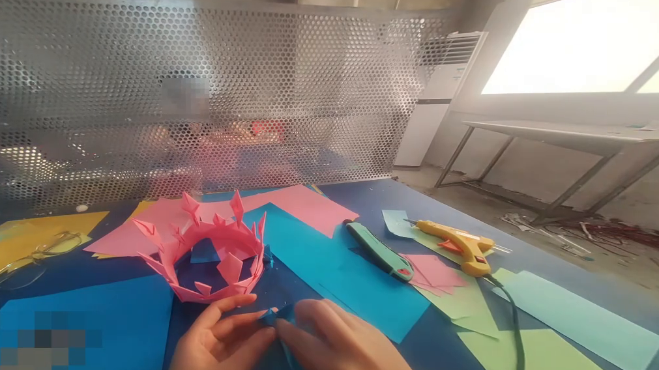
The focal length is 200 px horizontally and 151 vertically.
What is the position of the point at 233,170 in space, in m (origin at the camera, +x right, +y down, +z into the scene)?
(-0.283, -0.057, 0.568)

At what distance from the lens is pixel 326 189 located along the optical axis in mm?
596

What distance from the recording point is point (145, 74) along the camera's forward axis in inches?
47.59

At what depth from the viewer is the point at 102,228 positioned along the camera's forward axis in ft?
1.011

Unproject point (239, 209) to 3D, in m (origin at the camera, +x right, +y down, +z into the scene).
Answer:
(-0.128, 0.049, 0.276)

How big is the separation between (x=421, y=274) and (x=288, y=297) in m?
0.197

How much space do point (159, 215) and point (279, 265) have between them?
32.2cm

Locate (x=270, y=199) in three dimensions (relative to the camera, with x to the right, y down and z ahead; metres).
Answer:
(-0.139, 0.045, 0.474)

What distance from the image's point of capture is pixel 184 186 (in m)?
0.476

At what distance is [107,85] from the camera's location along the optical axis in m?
1.239

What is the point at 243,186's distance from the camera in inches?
20.69

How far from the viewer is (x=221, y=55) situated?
1146mm

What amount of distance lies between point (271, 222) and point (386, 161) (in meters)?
0.437

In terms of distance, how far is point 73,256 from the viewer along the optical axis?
244mm

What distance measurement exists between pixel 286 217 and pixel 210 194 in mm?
228

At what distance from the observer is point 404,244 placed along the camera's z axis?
0.408 metres
